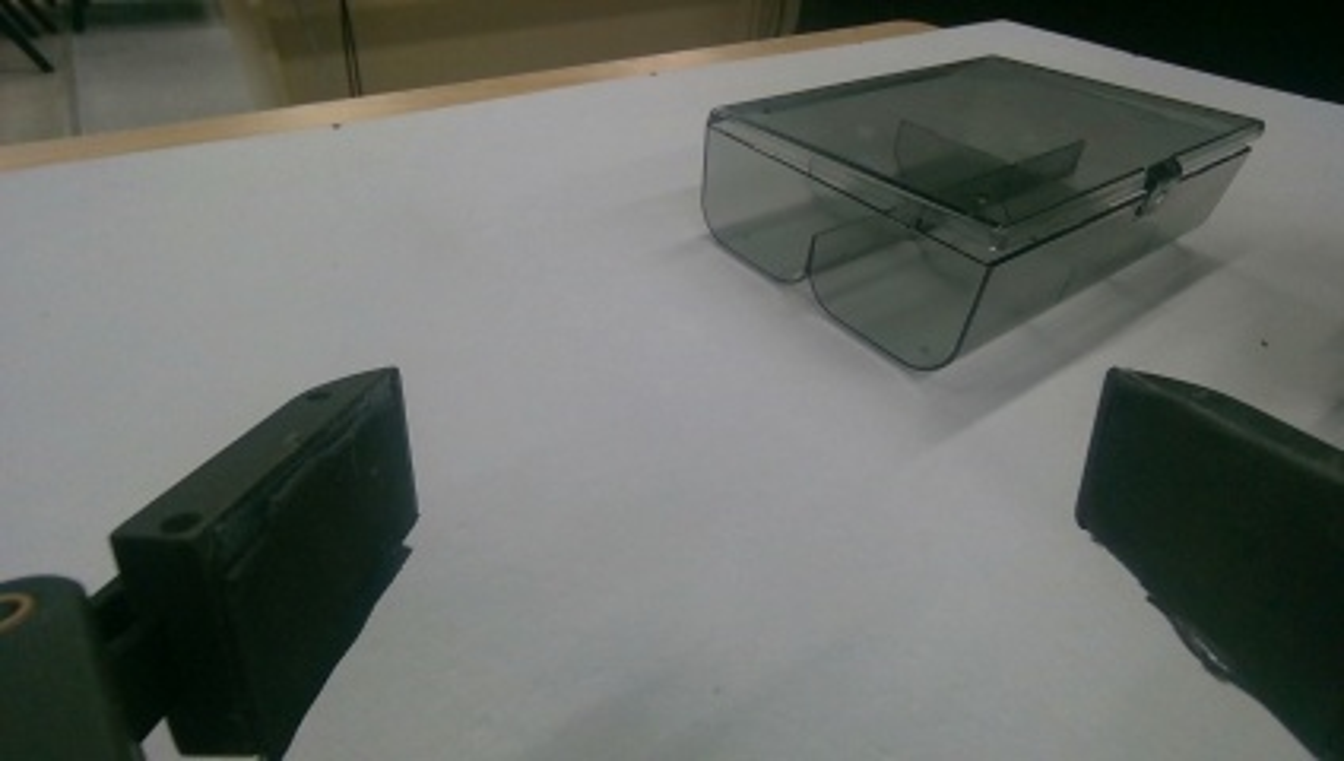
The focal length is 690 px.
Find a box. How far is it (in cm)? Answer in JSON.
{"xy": [949, 188], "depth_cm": 21.2}
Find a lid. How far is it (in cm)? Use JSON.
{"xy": [987, 147], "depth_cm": 25.9}
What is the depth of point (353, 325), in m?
0.226
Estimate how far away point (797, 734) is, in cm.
13.2
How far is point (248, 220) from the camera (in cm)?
27.9
